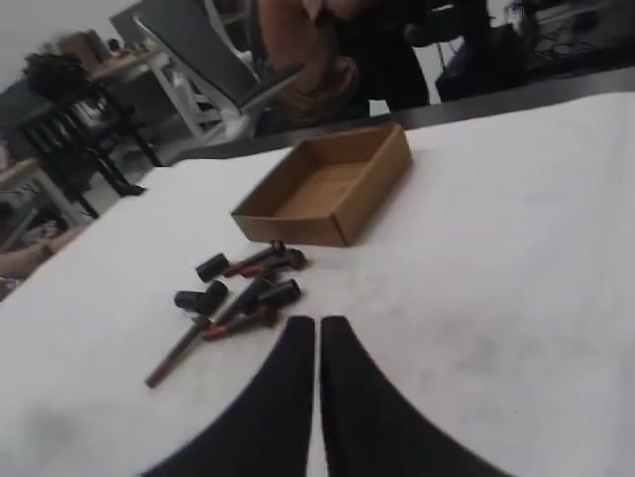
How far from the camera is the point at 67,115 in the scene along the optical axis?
83.80 inches

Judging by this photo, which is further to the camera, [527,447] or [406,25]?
[406,25]

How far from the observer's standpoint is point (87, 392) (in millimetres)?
435

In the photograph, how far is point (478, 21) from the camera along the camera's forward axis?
1.74m

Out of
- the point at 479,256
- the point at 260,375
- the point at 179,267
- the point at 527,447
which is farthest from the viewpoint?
the point at 179,267

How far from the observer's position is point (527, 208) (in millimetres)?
373

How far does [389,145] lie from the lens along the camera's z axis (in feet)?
1.61

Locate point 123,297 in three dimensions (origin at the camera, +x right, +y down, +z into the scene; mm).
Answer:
(-218, 91, 547)

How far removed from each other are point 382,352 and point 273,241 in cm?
17.8

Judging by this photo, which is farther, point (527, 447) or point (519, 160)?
point (519, 160)

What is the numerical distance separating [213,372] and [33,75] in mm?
2150

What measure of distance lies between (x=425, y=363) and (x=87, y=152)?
2171mm

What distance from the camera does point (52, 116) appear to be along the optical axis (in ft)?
7.11

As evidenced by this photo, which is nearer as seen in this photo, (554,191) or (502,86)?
(554,191)

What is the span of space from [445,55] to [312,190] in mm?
1660

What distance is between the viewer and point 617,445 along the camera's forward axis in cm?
22.0

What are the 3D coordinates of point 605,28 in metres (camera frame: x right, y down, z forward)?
(1.239, -0.808, 2.121)

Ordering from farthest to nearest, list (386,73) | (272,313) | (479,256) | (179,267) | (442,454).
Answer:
(386,73) → (179,267) → (272,313) → (479,256) → (442,454)

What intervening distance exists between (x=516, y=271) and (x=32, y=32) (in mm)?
4902

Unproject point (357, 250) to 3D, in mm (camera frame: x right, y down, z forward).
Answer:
(34, 31, 423)

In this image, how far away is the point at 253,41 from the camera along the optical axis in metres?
1.67

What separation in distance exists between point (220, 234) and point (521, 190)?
1.077 ft

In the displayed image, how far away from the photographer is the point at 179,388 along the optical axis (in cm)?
38.4
